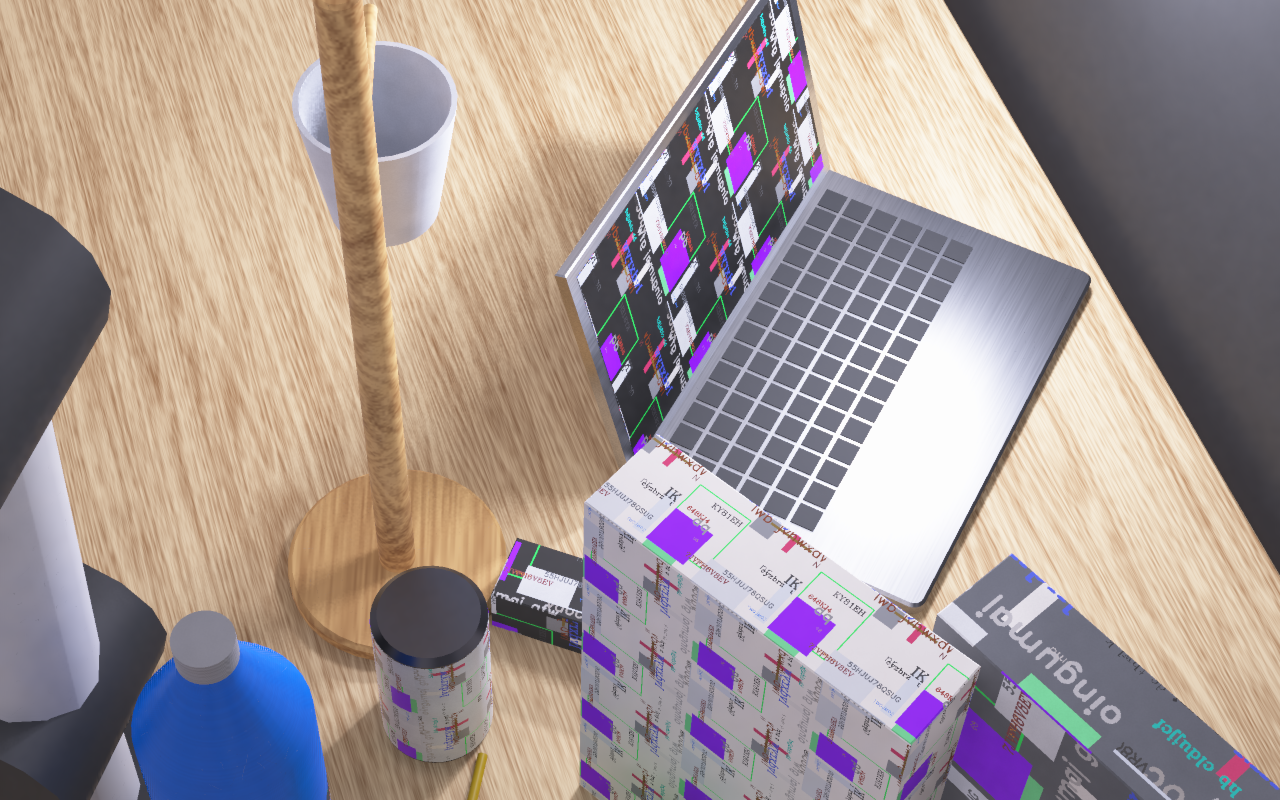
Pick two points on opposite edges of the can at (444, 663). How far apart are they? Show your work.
Actual span ~ 6.4 cm
Edge pixels: (375, 667), (490, 661)
Apparent span = sqrt((490 - 375)**2 + (667 - 661)**2) = 115 px
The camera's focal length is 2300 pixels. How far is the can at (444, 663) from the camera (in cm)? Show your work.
Depth = focal length * actual span / apparent span = 2300 * 6.4 / 115 = 128.0 cm
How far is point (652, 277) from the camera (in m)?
1.428
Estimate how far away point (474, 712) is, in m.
1.327
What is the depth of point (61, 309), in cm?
95.1
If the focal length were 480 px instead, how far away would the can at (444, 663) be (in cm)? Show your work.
Depth = focal length * actual span / apparent span = 480 * 6.4 / 115 = 26.7 cm
